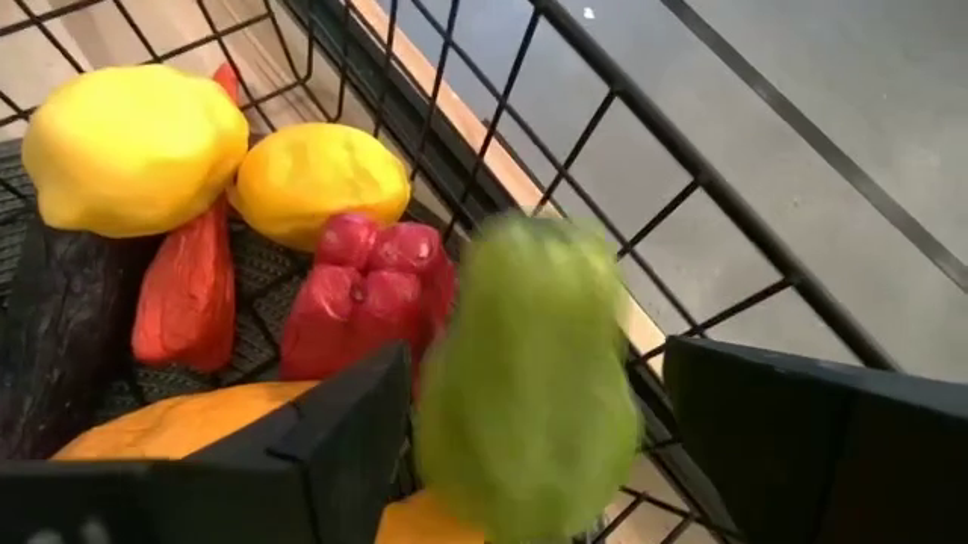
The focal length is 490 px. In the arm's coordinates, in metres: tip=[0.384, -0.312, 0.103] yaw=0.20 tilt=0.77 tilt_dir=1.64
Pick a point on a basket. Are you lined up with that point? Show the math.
Basket: pixel (348, 73)
Going straight down, the gripper lands at: (540, 356)
Error right in the image ≈ -0.073 m
Error up in the image ≈ 0.163 m
Image right, in the arm's axes = (cos(yaw), sin(yaw)) = (cos(0.20), sin(0.20)) = (0.980, 0.199)
Image up, in the arm's axes = (-sin(yaw), cos(yaw)) = (-0.199, 0.980)
Move = error right · image right + error up · image up = -0.073 · (0.980, 0.199) + 0.163 · (-0.199, 0.980) = (-0.104, 0.145) m
New position = tip + move = (0.384, -0.312) + (-0.104, 0.145) = (0.280, -0.167) m
Distance to move = √((-0.104)² + 0.145²) = 0.178 m
Lined up (within 0.02 m)? 0.178 ≥ 0.02, so no
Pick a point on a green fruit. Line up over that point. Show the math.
Green fruit: pixel (530, 422)
Going straight down, the gripper lands at: (540, 356)
Error right in the image ≈ -0.004 m
Error up in the image ≈ -0.015 m
Image right, in the arm's axes = (cos(yaw), sin(yaw)) = (cos(0.20), sin(0.20)) = (0.980, 0.199)
Image up, in the arm's axes = (-sin(yaw), cos(yaw)) = (-0.199, 0.980)
Move = error right · image right + error up · image up = -0.004 · (0.980, 0.199) + (-0.015) · (-0.199, 0.980) = (-0.001, -0.015) m
New position = tip + move = (0.384, -0.312) + (-0.001, -0.015) = (0.383, -0.327) m
Distance to move = √((-0.001)² + (-0.015)²) = 0.015 m
Lined up to begin with (within 0.02 m)? 0.015 < 0.02, so yes
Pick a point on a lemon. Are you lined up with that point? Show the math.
Lemon: pixel (321, 171)
Going straight down, the gripper lands at: (540, 356)
Error right in the image ≈ -0.068 m
Error up in the image ≈ 0.080 m
Image right, in the arm's axes = (cos(yaw), sin(yaw)) = (cos(0.20), sin(0.20)) = (0.980, 0.199)
Image up, in the arm's axes = (-sin(yaw), cos(yaw)) = (-0.199, 0.980)
Move = error right · image right + error up · image up = -0.068 · (0.980, 0.199) + 0.080 · (-0.199, 0.980) = (-0.083, 0.065) m
New position = tip + move = (0.384, -0.312) + (-0.083, 0.065) = (0.301, -0.247) m
Distance to move = √((-0.083)² + 0.065²) = 0.105 m
Lined up (within 0.02 m)? 0.105 ≥ 0.02, so no
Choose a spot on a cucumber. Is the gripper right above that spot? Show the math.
Cucumber: pixel (65, 348)
Going straight down, the gripper lands at: (540, 356)
Error right in the image ≈ -0.150 m
Error up in the image ≈ 0.016 m
Image right, in the arm's axes = (cos(yaw), sin(yaw)) = (cos(0.20), sin(0.20)) = (0.980, 0.199)
Image up, in the arm's axes = (-sin(yaw), cos(yaw)) = (-0.199, 0.980)
Move = error right · image right + error up · image up = -0.150 · (0.980, 0.199) + 0.016 · (-0.199, 0.980) = (-0.150, -0.014) m
New position = tip + move = (0.384, -0.312) + (-0.150, -0.014) = (0.234, -0.326) m
Distance to move = √((-0.150)² + (-0.014)²) = 0.151 m
Lined up (within 0.02 m)? 0.151 ≥ 0.02, so no
